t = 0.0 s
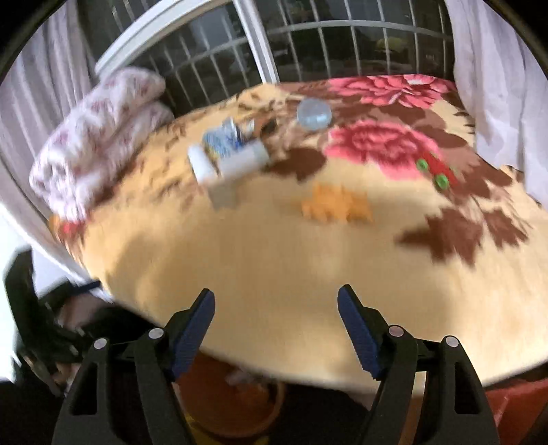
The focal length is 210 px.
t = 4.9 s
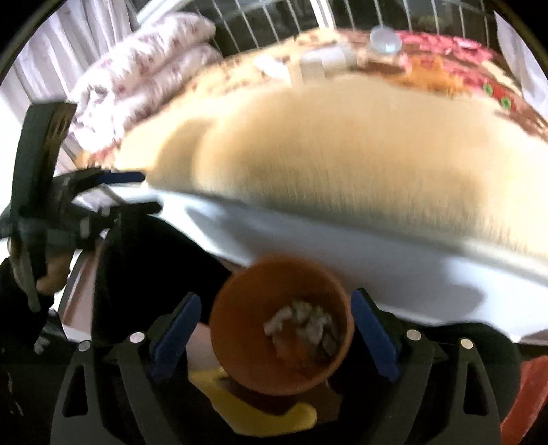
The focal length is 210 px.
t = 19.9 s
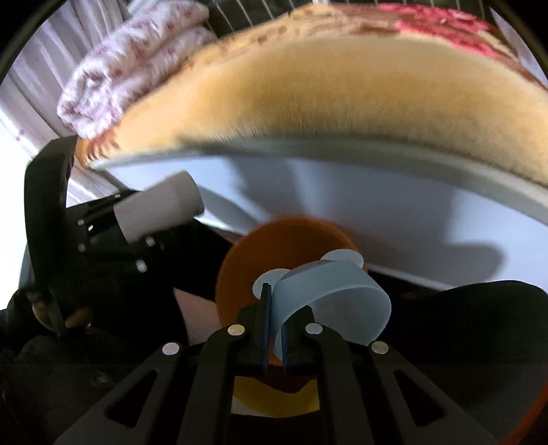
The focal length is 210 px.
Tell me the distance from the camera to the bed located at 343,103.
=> ~10.1 cm.
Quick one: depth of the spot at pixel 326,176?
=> ~23.5 cm.
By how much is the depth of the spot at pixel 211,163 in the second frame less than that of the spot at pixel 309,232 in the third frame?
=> 18.7 cm.
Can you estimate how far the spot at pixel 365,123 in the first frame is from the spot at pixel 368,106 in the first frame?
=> ~9.8 cm.
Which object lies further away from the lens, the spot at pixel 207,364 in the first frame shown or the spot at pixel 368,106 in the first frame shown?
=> The spot at pixel 207,364 in the first frame shown.
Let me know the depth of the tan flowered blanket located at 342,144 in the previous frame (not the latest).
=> ~11.5 cm.
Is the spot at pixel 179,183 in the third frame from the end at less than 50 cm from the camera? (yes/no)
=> Yes.
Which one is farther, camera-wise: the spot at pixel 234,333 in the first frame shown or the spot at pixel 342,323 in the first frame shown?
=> The spot at pixel 234,333 in the first frame shown.
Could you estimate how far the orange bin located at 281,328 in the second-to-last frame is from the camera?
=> ~48.7 cm.
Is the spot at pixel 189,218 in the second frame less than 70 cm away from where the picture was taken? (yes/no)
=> Yes.
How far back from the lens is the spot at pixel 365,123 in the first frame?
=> ~33.8 cm.
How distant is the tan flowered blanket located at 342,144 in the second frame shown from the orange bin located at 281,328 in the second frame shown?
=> ~46.6 cm.
